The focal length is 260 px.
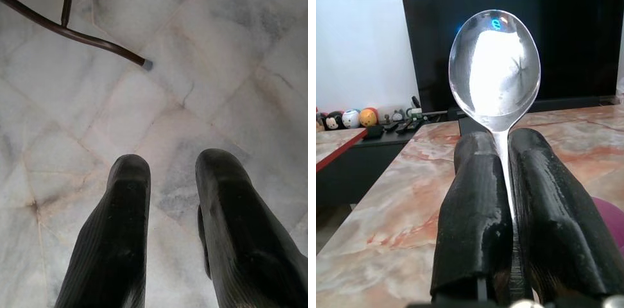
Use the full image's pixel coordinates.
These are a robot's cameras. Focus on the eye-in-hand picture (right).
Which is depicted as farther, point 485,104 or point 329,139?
point 329,139

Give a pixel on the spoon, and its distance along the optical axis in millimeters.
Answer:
[494, 70], 115 millimeters

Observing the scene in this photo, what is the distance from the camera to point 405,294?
26.1 cm

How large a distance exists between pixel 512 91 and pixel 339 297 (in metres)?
0.281

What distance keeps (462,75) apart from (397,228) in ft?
0.995

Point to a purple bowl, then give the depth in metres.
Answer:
[615,220], 0.205 metres

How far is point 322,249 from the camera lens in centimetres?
34.3

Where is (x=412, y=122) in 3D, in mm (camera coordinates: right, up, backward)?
(-329, 177, -1470)

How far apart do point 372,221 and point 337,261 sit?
77mm

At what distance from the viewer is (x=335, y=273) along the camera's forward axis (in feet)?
0.986

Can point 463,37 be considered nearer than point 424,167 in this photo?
Yes

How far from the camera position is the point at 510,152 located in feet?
0.310

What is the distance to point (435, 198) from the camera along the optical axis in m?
0.425

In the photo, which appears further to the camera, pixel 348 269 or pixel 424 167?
pixel 424 167

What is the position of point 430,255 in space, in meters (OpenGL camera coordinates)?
(-0.047, -0.120, -0.306)

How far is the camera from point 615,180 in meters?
0.404

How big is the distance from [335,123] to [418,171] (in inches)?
49.52

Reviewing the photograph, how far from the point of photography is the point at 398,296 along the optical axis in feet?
0.851

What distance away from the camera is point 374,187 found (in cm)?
49.1
